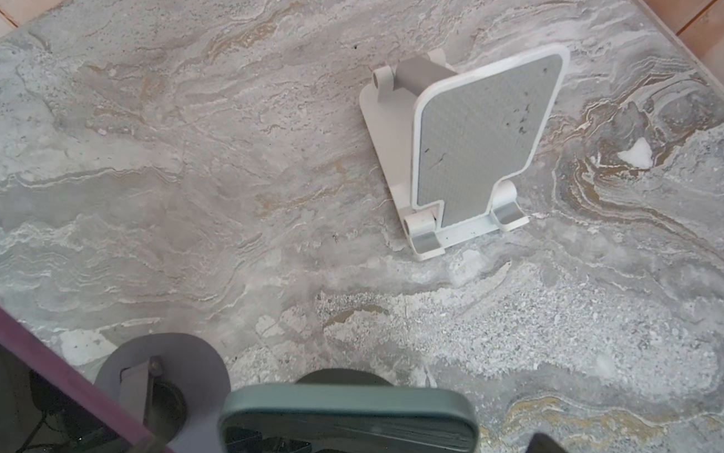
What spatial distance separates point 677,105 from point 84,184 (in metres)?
0.390

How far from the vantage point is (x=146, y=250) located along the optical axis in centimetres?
22.6

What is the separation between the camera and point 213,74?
254 mm

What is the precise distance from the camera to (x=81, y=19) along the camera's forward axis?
10.35 inches

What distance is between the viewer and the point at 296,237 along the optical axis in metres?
0.230

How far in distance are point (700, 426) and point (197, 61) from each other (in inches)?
14.64

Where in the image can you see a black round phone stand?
(342, 376)

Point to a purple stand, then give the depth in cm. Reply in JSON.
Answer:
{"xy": [182, 378], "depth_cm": 20.7}

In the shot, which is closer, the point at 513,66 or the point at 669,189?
the point at 513,66

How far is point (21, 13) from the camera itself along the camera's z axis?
26.8 cm

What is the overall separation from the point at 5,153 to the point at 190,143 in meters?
0.125

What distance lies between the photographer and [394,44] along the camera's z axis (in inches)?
10.34

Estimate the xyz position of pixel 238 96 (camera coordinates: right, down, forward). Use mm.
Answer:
(-85, -82, 251)

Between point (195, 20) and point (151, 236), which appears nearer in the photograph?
point (151, 236)

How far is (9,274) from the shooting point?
0.721 feet

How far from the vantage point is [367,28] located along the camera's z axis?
0.265 m

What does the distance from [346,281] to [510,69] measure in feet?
0.441

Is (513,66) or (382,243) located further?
(382,243)

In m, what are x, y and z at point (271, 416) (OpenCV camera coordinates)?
(-0.024, 0.046, 0.093)
